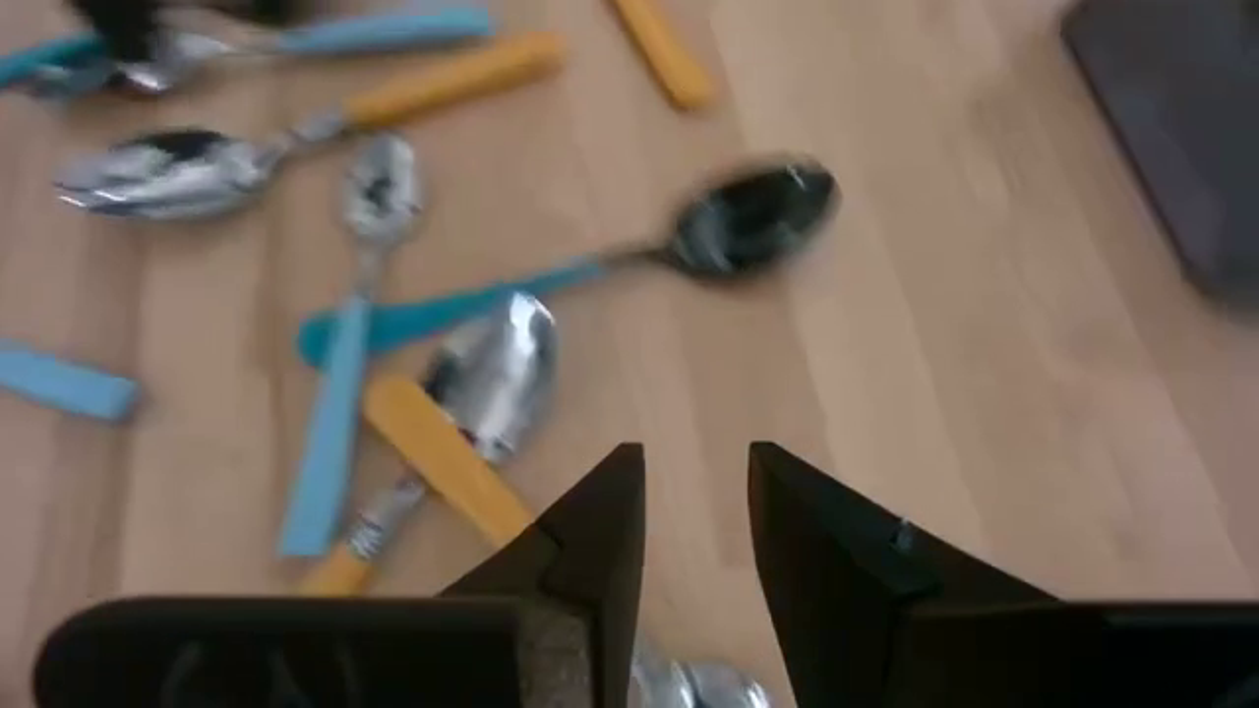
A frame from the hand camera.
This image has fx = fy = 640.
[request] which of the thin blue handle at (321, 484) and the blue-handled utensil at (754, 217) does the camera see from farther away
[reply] Looks like the blue-handled utensil.
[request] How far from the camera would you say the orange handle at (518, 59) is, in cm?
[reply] About 27 cm from the camera.
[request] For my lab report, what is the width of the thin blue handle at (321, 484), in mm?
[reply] The thin blue handle at (321, 484): about 16 mm.
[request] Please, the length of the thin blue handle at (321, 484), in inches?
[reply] I'd guess 3 in.
